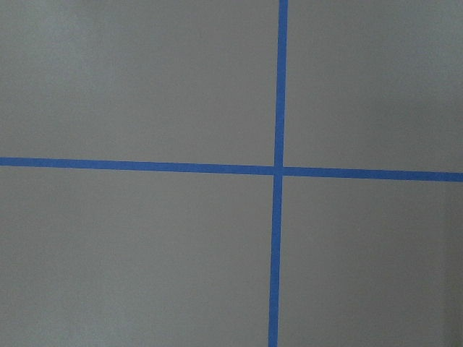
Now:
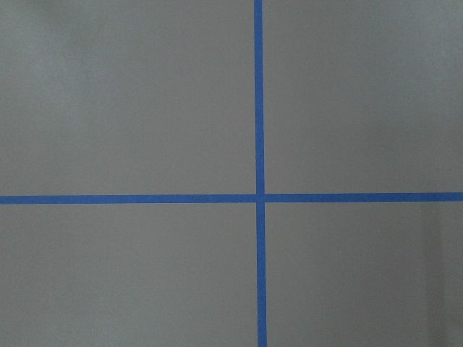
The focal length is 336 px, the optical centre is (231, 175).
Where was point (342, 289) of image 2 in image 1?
[359, 268]
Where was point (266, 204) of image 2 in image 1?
[284, 177]
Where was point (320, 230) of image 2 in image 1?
[338, 206]
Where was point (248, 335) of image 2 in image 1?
[259, 311]
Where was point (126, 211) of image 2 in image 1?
[138, 178]
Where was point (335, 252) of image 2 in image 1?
[353, 230]
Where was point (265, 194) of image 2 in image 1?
[284, 167]
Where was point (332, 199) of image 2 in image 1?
[353, 175]
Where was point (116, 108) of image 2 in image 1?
[130, 70]
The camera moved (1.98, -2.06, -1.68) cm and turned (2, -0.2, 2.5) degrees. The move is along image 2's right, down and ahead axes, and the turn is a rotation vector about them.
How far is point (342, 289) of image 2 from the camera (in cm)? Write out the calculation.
Same point in image 1: (359, 268)
Lens distortion: small
With the camera's turn undone = (359, 268) rotated by (-2, 0.2, -2.5) degrees = (366, 275)
Disparity in x = 366 - 342 = 24 px
Pixels from centre = 366 - 231 = 135 px
Depth = (focal length × move right - pixels from centre × move ahead) / disparity = (336 × 1.98 - 135 × (-1.68)) / 24 = (665.28 - (-226.8)) / 24 = 892.08 / 24 = 37.2 cm
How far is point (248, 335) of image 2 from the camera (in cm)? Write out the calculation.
Same point in image 1: (259, 311)
Lens distortion: small
With the camera's turn undone = (259, 311) rotated by (-2, 0.2, -2.5) degrees = (267, 323)
Disparity in x = 267 - 248 = 19 px
Pixels from centre = 267 - 231 = 36 px
Depth = (focal length × move right - pixels from centre × move ahead) / disparity = (336 × 1.98 - 36 × (-1.68)) / 19 = (665.28 - (-60.48)) / 19 = 725.76 / 19 = 38.2 cm
